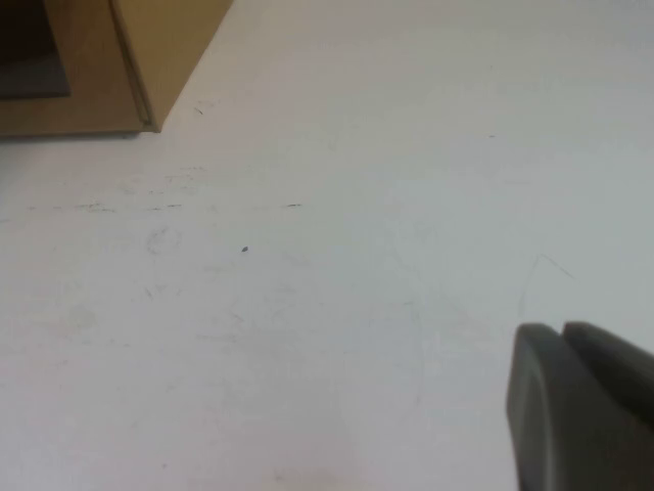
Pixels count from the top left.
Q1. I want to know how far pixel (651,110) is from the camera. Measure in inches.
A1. Estimated at 16.2in.

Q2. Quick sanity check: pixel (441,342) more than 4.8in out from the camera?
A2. yes

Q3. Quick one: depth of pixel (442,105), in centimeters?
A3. Around 44.4cm.

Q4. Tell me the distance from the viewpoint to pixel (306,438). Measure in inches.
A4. About 9.8in from the camera.

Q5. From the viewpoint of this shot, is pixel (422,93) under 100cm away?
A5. yes

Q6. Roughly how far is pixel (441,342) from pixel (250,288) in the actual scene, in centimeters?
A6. roughly 10.1cm

